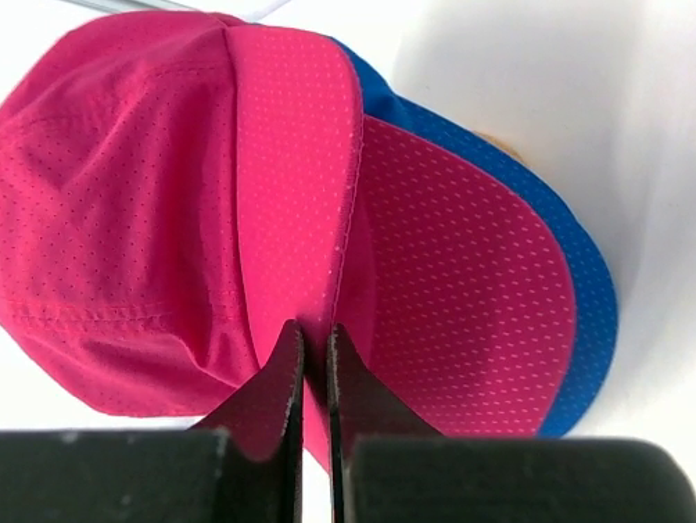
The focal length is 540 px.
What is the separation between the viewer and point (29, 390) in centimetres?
72.9

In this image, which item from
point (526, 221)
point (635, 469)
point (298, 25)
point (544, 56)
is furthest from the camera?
point (298, 25)

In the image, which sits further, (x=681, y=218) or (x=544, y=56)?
(x=544, y=56)

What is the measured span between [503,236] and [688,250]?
0.086 metres

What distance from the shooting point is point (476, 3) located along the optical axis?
331 millimetres

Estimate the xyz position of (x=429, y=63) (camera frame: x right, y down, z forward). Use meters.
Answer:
(0.054, -0.133, 0.367)

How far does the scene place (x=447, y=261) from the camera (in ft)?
0.581

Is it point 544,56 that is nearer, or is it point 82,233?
point 82,233

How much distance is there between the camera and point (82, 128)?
0.180m

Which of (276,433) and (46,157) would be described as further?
(46,157)

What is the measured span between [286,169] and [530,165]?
6.90 inches

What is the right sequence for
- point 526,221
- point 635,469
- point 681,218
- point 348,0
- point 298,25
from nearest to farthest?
point 635,469 → point 526,221 → point 681,218 → point 348,0 → point 298,25

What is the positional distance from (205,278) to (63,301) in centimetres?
4.8

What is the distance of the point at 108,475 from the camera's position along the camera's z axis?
0.032 m

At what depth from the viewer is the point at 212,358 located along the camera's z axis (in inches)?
7.03

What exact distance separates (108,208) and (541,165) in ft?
0.671

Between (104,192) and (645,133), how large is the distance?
213 millimetres

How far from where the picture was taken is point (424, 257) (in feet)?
0.579

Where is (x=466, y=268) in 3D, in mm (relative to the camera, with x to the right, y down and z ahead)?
(38, 2, 178)

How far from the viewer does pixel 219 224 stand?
0.178 metres

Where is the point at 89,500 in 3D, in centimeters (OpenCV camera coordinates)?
(-1.5, 1.4, 3.1)

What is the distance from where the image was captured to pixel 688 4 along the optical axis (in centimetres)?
21.9

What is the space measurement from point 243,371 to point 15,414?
2.341 ft
